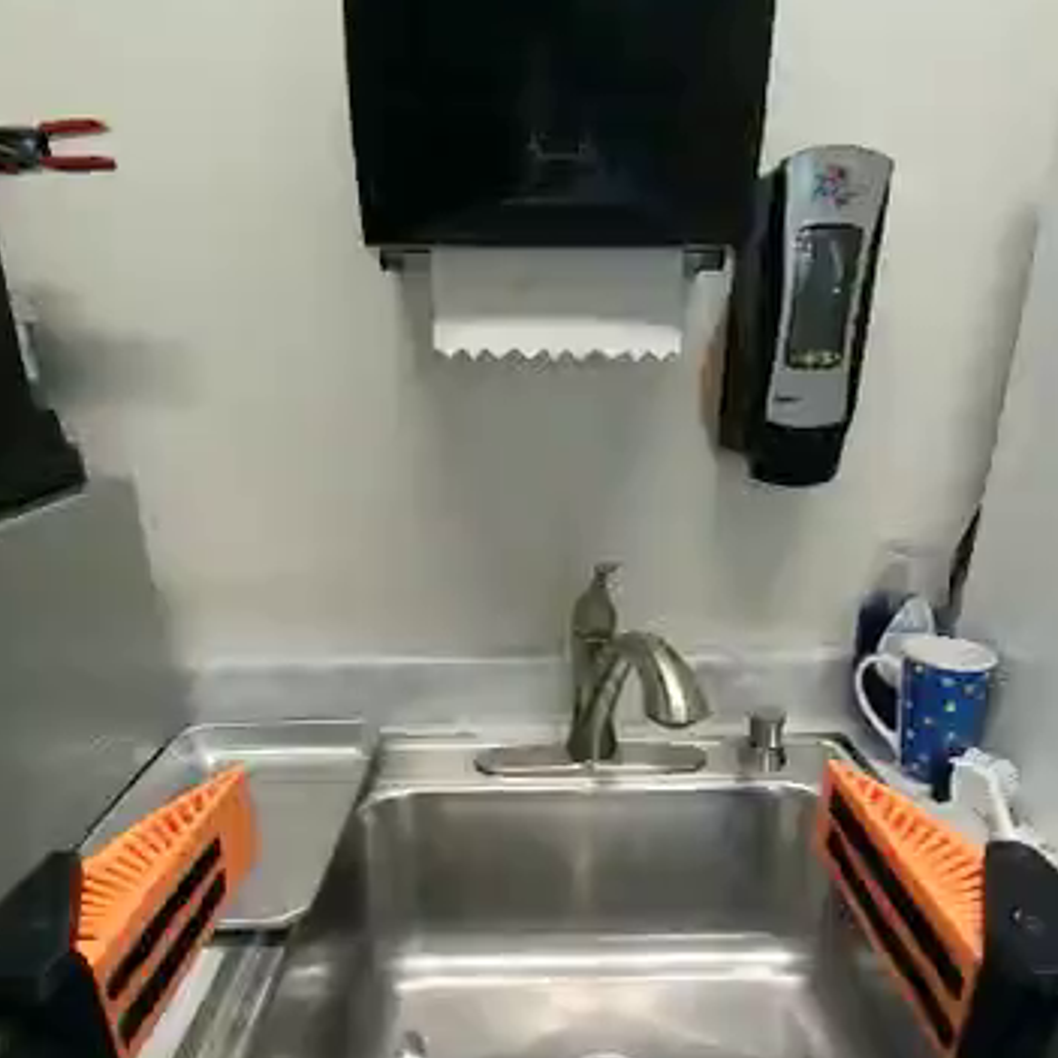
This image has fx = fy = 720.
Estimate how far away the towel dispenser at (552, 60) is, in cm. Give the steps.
True span ≈ 29.1 cm
Edge pixels: (348, 60), (770, 60)
Span in pixels = 770 - 348 = 422 px
Depth = focal length * true span / span in pixels = 720 * 29.1 / 422 = 49.6 cm
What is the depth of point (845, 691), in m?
0.885
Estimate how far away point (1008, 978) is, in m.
0.112
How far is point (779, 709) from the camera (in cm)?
80.3
